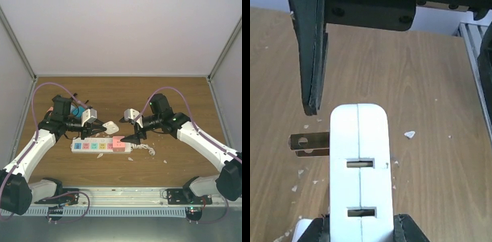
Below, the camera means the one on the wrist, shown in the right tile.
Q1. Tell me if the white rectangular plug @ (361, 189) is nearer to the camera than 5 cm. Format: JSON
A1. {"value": false}

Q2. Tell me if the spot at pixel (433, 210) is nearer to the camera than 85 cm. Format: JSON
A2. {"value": true}

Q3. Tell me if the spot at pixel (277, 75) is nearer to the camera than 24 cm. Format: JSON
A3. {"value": false}

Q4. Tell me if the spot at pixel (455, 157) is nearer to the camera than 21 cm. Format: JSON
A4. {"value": false}

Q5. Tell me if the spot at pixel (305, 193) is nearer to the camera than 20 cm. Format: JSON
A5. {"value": false}

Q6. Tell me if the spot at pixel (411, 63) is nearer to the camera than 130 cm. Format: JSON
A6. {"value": true}

